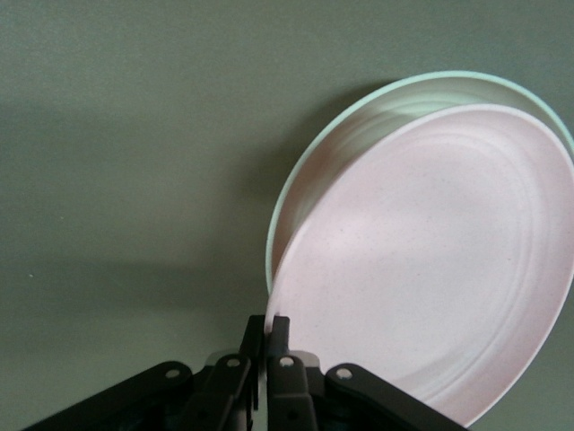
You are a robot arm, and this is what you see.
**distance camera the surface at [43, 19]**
6.4 inches.

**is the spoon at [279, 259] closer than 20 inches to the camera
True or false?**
The camera can't see the spoon from here.

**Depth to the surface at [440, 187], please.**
7.3 inches.

